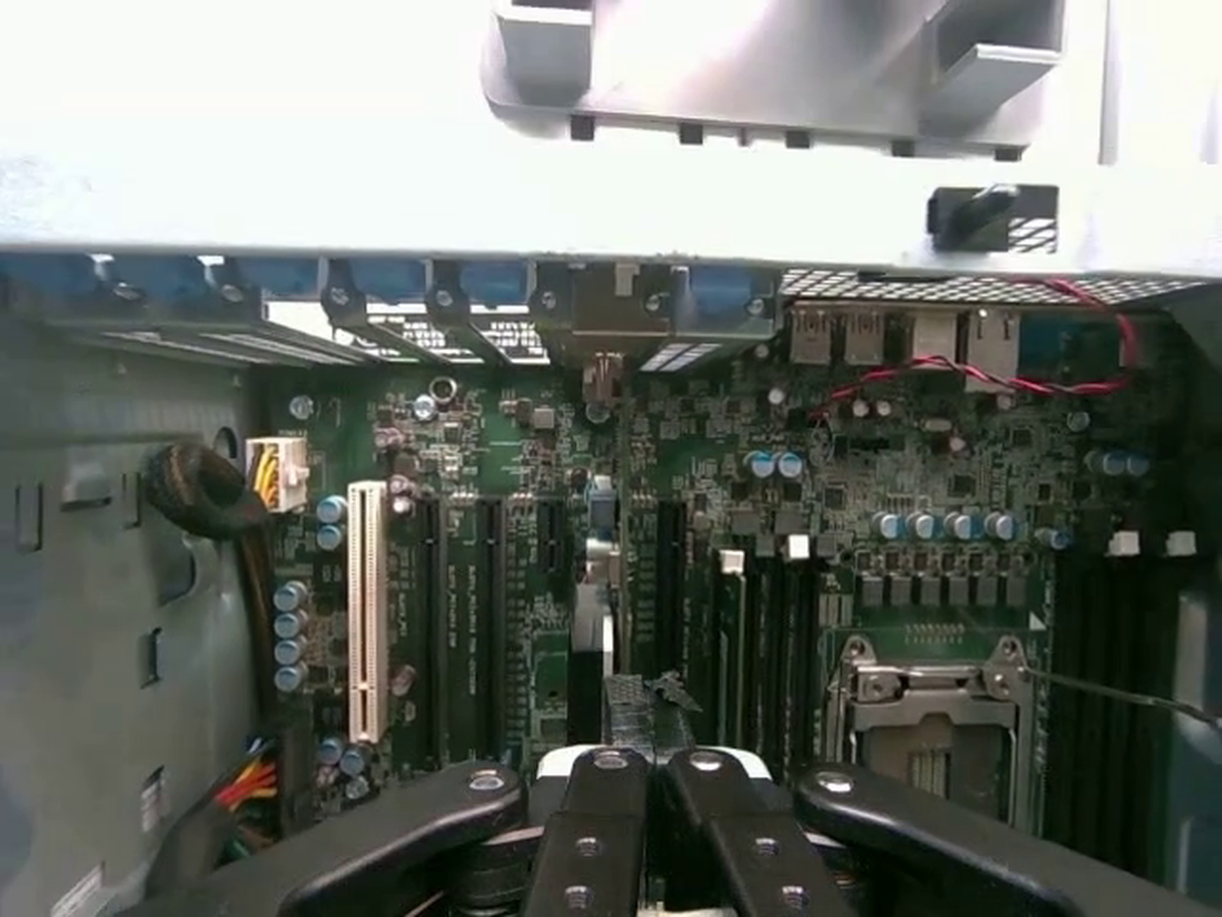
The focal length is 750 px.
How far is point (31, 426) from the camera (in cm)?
15.3
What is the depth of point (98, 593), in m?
0.176
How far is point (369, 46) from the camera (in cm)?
26.3
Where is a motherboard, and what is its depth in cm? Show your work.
Pixel: (808, 545)
Edges: (277, 562), (1054, 579)
Size in pixels = √((1054 - 277)² + (579 - 562)²) = 777 px
True size ≈ 27.3 cm
Depth = focal length × true size / size in pixels = 750 × 27.3 / 777 = 26.4 cm
